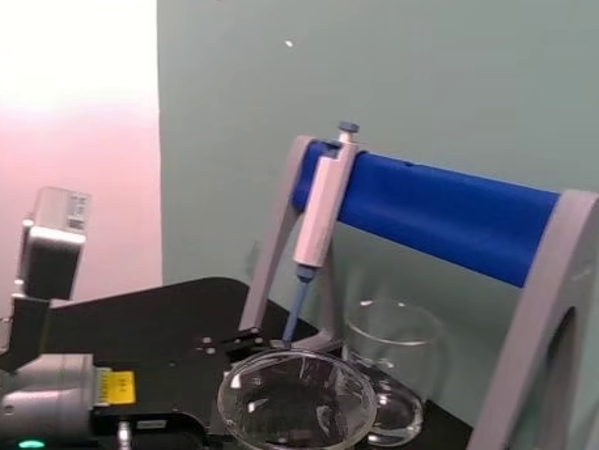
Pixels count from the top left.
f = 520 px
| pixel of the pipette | (x=317, y=220) |
